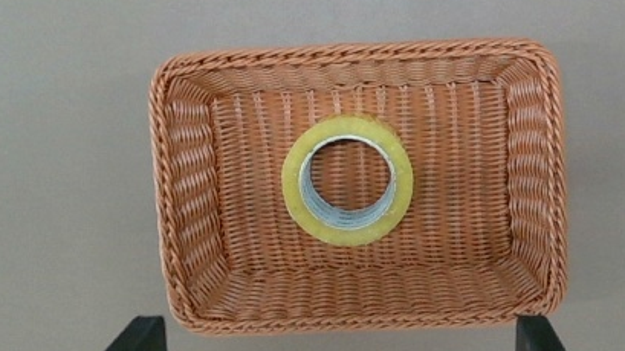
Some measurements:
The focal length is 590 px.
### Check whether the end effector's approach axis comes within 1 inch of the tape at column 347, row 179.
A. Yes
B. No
B

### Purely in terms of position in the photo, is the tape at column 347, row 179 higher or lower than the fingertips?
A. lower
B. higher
B

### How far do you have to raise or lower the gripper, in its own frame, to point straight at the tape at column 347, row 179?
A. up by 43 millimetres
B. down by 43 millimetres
B

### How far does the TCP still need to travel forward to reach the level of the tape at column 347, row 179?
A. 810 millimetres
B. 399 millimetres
B

